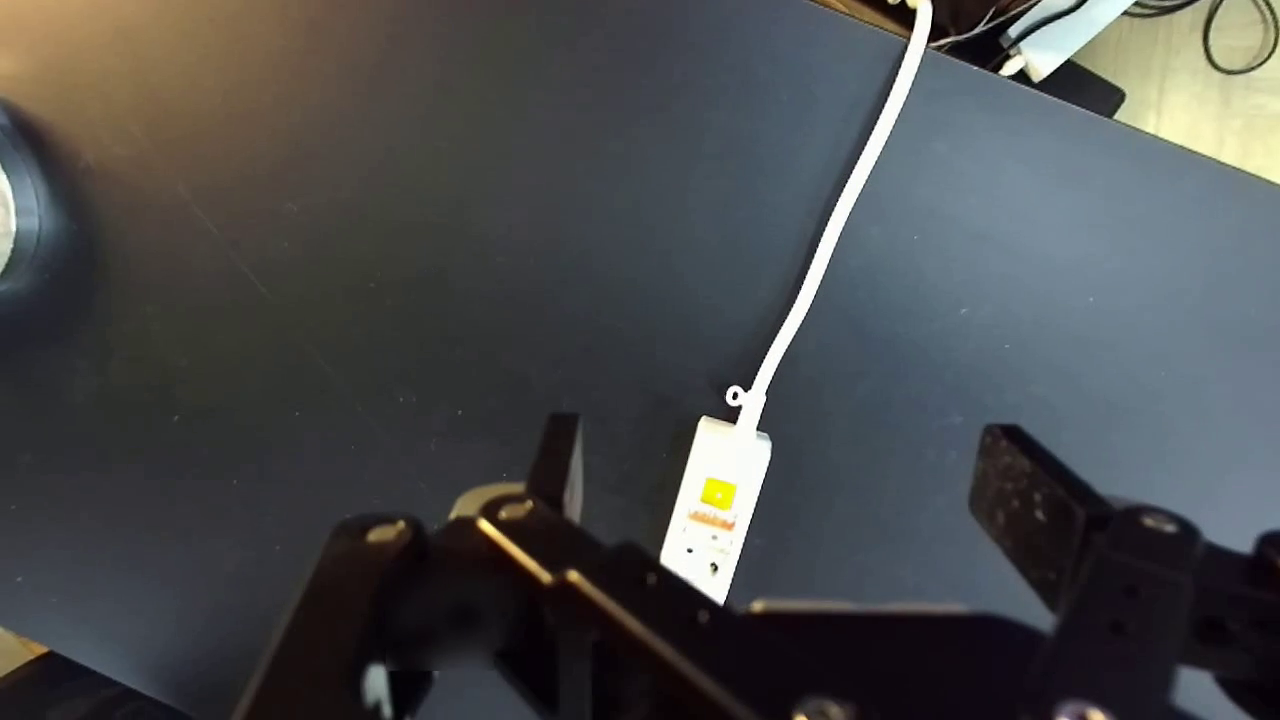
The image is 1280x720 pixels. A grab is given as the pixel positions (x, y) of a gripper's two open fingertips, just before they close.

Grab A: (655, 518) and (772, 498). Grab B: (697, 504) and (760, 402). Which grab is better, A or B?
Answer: A

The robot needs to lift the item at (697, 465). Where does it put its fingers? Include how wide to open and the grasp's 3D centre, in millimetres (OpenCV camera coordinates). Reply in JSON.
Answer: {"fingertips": [[673, 457], [773, 485]], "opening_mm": 71, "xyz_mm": [55, 74, 506]}

